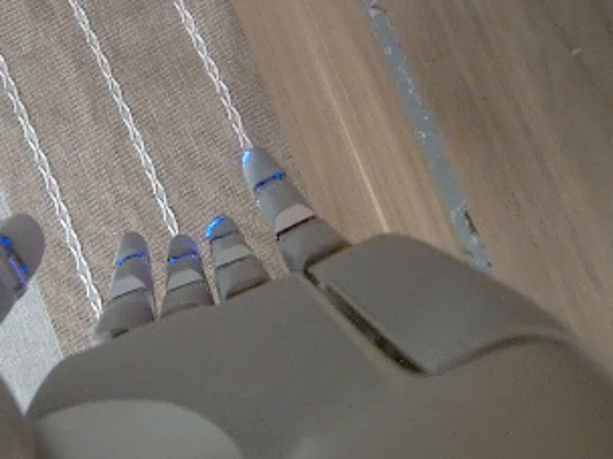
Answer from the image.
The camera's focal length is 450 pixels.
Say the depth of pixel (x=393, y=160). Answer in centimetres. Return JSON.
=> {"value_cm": 31.5}
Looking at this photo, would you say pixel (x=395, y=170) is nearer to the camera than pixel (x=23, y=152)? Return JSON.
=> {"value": true}
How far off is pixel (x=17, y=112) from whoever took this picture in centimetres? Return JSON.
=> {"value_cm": 42.5}
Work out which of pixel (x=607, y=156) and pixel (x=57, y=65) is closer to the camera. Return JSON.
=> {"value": "pixel (x=607, y=156)"}
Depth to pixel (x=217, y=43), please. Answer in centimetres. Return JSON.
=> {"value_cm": 48.8}
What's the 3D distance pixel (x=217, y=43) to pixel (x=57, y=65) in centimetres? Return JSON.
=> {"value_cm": 18.1}
